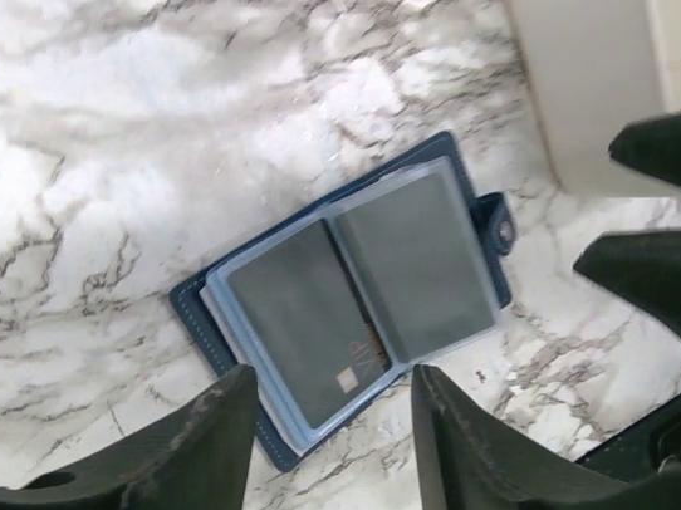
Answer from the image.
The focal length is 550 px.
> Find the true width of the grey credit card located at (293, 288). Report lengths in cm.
5.0
